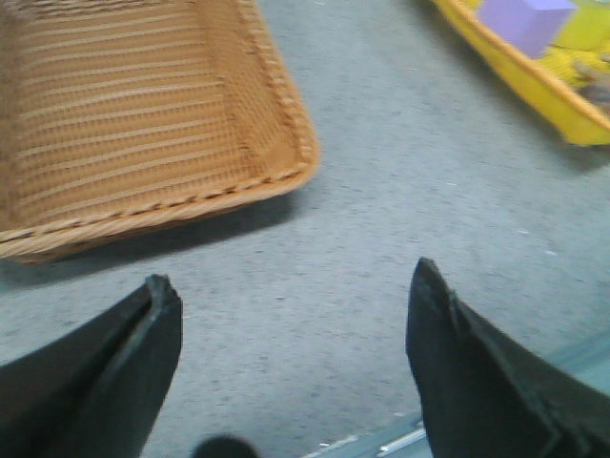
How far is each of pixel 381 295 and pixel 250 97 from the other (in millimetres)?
189

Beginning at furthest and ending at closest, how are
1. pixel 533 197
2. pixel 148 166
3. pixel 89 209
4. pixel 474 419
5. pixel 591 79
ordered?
pixel 591 79
pixel 533 197
pixel 148 166
pixel 89 209
pixel 474 419

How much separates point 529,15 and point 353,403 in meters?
0.374

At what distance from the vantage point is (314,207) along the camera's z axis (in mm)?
369

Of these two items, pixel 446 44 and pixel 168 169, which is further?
pixel 446 44

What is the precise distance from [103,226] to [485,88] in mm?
381

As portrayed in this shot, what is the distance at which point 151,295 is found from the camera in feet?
0.317

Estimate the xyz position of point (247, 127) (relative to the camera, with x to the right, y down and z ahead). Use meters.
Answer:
(-0.048, -0.066, 0.382)

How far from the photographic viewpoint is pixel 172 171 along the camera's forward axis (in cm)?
36.1

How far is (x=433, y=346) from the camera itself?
0.327 feet

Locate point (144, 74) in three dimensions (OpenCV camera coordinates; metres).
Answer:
(-0.146, -0.120, 0.424)

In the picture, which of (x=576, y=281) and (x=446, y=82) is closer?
(x=576, y=281)

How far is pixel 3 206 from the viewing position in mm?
321

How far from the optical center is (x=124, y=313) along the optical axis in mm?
89

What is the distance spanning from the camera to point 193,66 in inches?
17.14

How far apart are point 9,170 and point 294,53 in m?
0.280

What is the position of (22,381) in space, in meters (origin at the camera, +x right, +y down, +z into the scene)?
(-0.040, 0.025, 0.067)

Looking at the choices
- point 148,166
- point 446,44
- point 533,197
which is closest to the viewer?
point 148,166

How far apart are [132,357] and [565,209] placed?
1.284ft

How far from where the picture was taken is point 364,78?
46.9 centimetres

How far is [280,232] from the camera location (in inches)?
13.90

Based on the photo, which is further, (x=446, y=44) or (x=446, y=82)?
(x=446, y=44)

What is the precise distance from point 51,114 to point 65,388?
38.0cm
